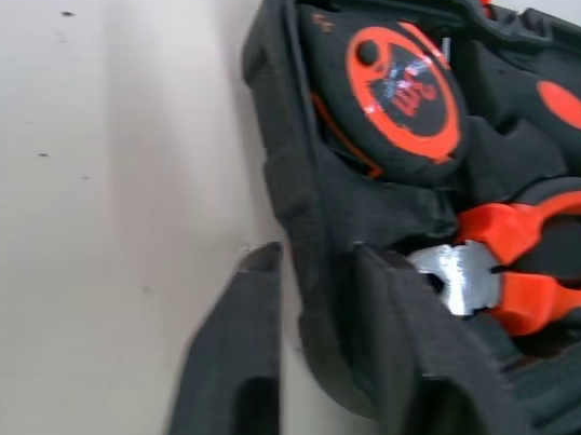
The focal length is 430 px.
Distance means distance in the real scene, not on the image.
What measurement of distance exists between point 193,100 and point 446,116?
0.248 feet

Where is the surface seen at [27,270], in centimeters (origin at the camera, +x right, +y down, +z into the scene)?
(-6.3, 1.3, 10.0)

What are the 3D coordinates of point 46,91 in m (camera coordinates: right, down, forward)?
(-0.066, -0.034, 0.115)

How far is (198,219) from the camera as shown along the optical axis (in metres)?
0.122

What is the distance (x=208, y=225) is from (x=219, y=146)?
1.03 inches

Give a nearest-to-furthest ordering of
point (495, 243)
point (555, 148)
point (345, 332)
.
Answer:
point (345, 332) < point (495, 243) < point (555, 148)

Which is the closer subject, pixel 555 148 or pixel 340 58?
pixel 340 58

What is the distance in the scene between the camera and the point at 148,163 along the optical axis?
12.1 centimetres

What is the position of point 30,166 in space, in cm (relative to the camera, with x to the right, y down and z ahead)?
(-6.6, -1.3, 10.7)

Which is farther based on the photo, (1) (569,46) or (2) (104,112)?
(1) (569,46)

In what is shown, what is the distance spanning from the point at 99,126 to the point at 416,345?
10.1 centimetres

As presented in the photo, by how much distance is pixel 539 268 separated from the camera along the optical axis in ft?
0.414

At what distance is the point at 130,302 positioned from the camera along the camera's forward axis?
0.107 m

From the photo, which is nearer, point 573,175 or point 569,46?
point 573,175

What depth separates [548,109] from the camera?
0.477ft

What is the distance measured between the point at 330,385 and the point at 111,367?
54 millimetres

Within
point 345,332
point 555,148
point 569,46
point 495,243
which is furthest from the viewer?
point 569,46

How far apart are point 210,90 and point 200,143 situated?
0.064ft

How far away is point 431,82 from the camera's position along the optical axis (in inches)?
4.89

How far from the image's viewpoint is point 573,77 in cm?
16.8

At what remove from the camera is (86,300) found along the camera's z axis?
10.3 cm

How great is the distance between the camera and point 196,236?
0.395 feet

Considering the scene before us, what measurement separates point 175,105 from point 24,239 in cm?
5.7
